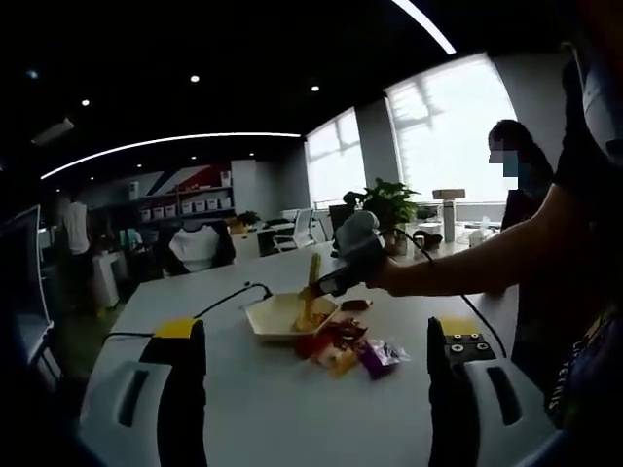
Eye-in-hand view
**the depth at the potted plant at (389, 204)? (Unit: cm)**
89.5 centimeters

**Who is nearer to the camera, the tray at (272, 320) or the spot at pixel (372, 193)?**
the tray at (272, 320)

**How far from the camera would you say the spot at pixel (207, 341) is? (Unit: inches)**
13.8 inches

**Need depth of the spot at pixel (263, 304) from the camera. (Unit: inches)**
19.0 inches

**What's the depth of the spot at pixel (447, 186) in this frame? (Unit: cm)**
198.7 centimeters

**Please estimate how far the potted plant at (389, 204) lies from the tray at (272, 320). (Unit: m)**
0.712 meters

